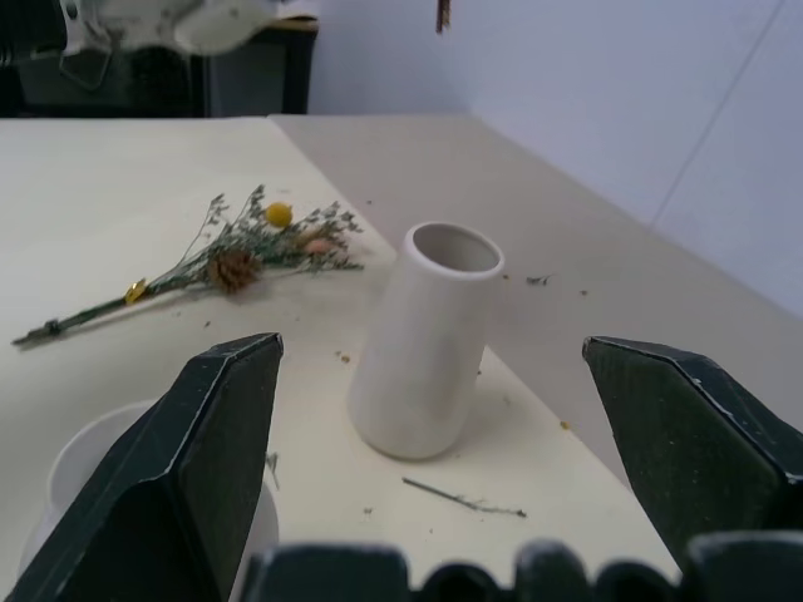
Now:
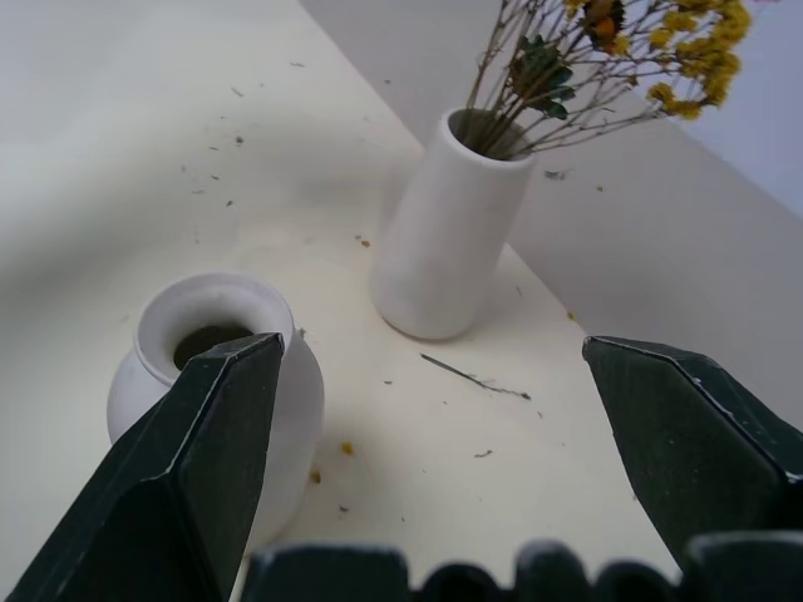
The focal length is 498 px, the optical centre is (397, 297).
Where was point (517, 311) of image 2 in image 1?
[506, 423]
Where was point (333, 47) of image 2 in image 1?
[318, 174]
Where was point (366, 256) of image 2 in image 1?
[346, 372]
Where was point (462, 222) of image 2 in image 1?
[434, 333]
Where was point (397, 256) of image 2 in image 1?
[373, 371]
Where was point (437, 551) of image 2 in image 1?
out of view
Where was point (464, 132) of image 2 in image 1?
[432, 245]
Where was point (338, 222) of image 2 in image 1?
[318, 338]
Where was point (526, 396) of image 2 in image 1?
[521, 514]
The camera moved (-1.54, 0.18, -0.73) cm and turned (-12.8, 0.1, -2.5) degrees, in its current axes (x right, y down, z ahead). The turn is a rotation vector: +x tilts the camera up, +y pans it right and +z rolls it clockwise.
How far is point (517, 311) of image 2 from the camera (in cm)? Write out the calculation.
Match in image 1: (506, 423)
Lens distortion: small
Corrected for the turn = (506, 423) rotated by (12.8, -0.1, 2.5) degrees = (499, 314)
Shift in x = 499 - 517 = -18 px
Pixels from centre = 499 - 397 = 102 px
Depth = (focal length × move right - pixels from centre × move ahead) / shift = (498 × (-1.54) - 102 × (-0.73)) / (-18) = (-766.92 - (-74.46)) / (-18) = -692.46 / (-18) = 38.5 cm
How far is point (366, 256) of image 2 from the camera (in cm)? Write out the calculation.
Match in image 1: (346, 372)
Lens distortion: small
Corrected for the turn = (346, 372) rotated by (12.8, -0.1, 2.5) degrees = (345, 258)
Shift in x = 345 - 366 = -21 px
Pixels from centre = 345 - 397 = -52 px
Depth = (focal length × move right - pixels from centre × move ahead) / shift = (498 × (-1.54) - (-52) × (-0.73)) / (-21) = (-766.92 - 37.96) / (-21) = -804.88 / (-21) = 38.3 cm
